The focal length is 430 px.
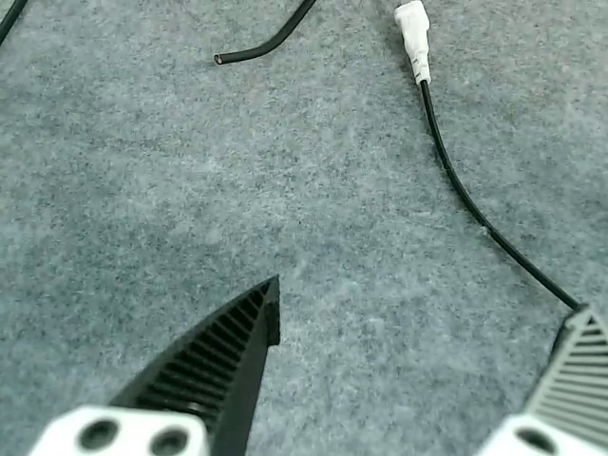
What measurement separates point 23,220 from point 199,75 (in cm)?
10.8

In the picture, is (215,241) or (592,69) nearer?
(215,241)

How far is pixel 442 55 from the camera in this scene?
0.756 ft

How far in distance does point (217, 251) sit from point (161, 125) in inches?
2.79

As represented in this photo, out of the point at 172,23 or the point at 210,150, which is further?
the point at 172,23

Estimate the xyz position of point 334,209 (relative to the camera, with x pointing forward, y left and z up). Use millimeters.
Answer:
(198, -15, 9)

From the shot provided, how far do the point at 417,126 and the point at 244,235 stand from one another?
4.00 inches

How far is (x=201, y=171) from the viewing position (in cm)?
20.3

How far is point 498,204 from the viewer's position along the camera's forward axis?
0.20 meters

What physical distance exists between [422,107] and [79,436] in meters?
0.20

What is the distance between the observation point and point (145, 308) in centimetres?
18.1

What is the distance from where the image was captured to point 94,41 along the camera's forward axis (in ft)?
0.74

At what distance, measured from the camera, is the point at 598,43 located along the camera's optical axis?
0.778 feet

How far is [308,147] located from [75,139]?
0.11 meters

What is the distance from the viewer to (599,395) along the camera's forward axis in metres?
0.08

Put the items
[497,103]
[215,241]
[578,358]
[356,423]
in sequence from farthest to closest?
1. [497,103]
2. [215,241]
3. [356,423]
4. [578,358]

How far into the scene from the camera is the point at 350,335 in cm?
17.9

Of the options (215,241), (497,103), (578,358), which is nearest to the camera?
(578,358)

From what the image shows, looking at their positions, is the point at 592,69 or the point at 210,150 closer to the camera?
the point at 210,150

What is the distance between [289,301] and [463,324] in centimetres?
7.4

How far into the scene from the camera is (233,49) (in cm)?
22.7

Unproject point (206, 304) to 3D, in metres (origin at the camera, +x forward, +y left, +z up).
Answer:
(0.182, 0.041, -0.032)

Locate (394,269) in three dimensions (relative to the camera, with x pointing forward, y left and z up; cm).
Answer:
(18.9, -4.0, -1.8)
